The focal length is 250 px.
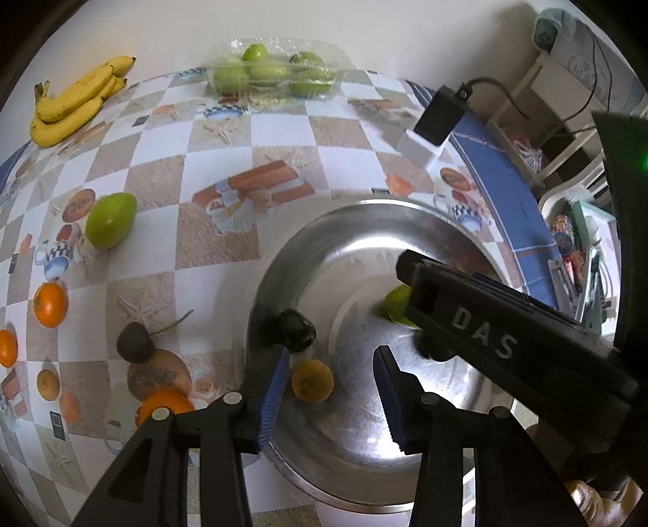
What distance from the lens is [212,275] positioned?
0.540 feet

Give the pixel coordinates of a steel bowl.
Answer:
(438, 227)

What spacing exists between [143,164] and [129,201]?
67 millimetres

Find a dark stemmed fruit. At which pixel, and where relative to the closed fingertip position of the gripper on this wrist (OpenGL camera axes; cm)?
(136, 343), offset (-12.3, -0.2, 0.9)

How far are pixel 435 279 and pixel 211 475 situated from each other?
0.08 meters

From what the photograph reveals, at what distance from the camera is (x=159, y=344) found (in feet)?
0.46

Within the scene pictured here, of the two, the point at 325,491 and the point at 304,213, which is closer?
the point at 325,491

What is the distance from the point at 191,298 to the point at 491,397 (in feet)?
0.85

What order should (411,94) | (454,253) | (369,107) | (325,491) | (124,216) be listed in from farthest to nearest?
(411,94), (369,107), (454,253), (124,216), (325,491)

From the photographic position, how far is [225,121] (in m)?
0.21

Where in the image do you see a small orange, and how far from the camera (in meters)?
(313, 381), 0.139 meters

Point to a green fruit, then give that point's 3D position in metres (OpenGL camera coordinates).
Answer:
[395,304], at (0.045, -0.013, -0.164)

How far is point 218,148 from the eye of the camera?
0.20m

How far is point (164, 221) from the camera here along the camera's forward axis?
167mm

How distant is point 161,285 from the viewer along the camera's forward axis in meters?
0.15

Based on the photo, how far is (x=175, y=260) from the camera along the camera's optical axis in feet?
0.53

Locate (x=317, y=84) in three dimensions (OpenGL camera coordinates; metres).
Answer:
(-0.014, 0.246, -0.232)

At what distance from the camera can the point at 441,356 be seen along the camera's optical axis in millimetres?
169

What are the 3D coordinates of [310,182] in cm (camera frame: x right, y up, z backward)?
(-1.6, 9.2, -21.0)

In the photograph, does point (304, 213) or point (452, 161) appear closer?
point (304, 213)

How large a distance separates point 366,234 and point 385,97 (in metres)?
0.29
